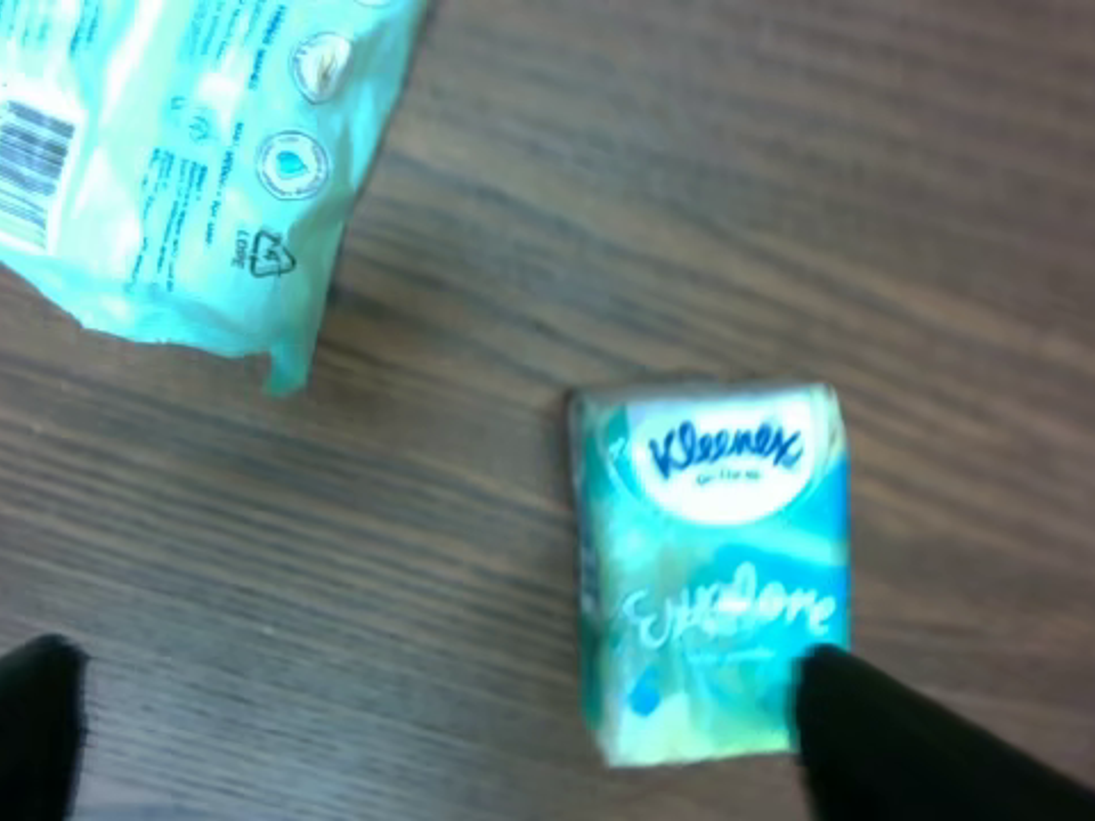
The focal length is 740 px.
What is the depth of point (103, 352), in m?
0.155
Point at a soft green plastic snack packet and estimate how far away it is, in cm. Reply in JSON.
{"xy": [156, 133], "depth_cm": 13.0}
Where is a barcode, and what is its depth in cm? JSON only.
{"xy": [35, 135], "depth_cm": 12.9}
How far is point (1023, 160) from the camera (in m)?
0.165
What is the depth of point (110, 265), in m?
0.137
